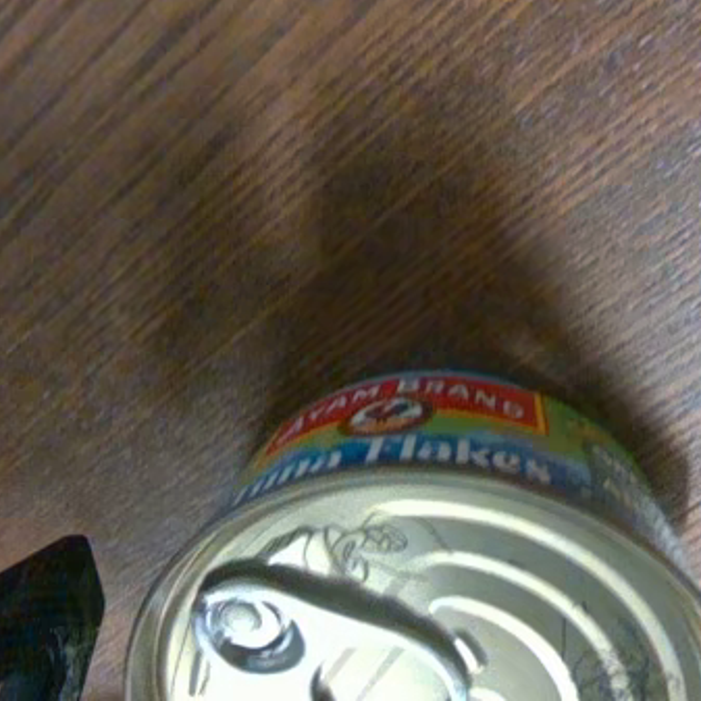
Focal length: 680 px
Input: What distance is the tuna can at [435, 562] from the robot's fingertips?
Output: 24 mm
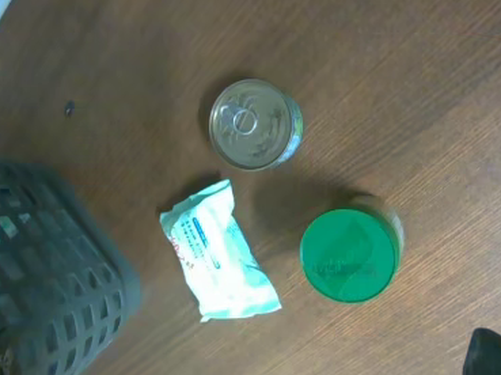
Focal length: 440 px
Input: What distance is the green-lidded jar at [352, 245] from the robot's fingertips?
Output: 214 mm
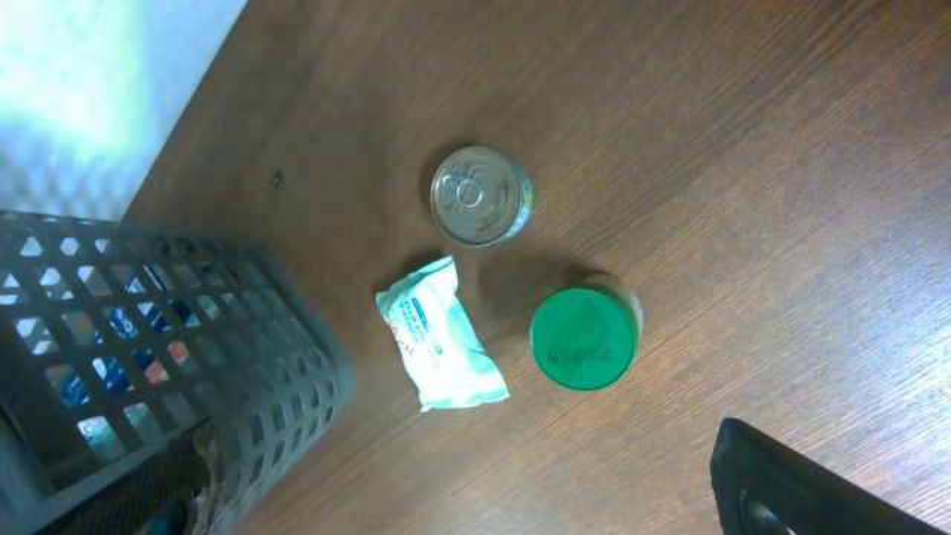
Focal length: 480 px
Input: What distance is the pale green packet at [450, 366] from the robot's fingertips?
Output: 292 mm
